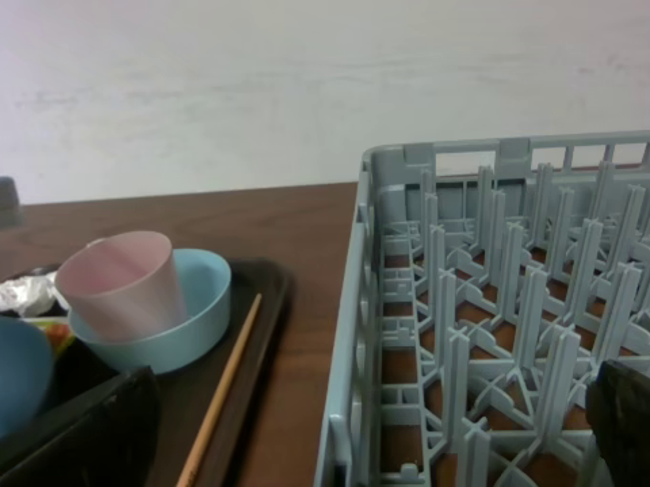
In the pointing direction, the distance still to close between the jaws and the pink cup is 163 mm.
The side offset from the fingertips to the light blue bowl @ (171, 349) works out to 139 mm to the left.
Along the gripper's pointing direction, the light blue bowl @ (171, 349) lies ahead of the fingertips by 176 mm.
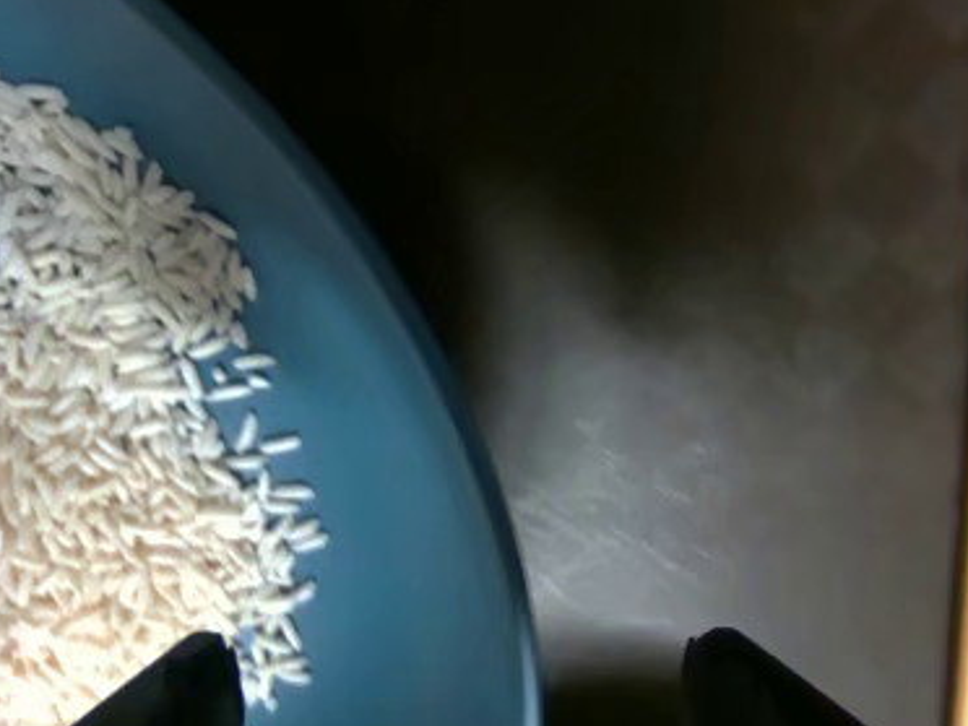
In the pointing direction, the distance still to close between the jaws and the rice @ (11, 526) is 37 mm.
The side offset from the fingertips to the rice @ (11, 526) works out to 68 mm to the left.
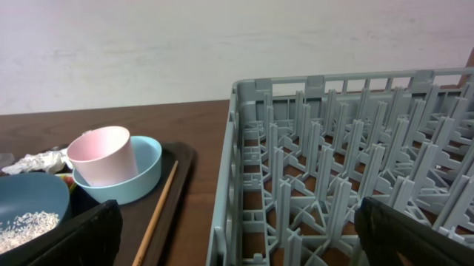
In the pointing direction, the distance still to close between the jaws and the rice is 151 mm.
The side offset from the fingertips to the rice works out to 257 mm to the left.
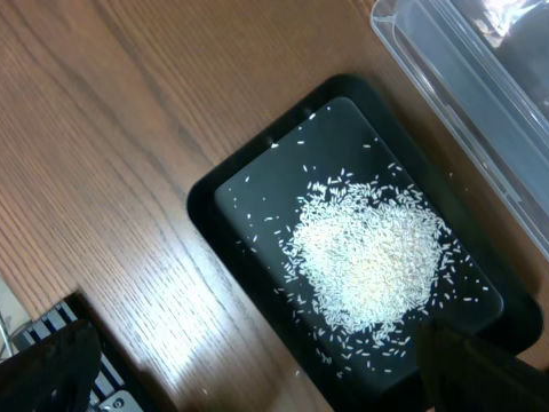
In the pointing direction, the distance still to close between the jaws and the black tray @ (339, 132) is 267 mm.
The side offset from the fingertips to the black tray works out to 78 mm to the right.
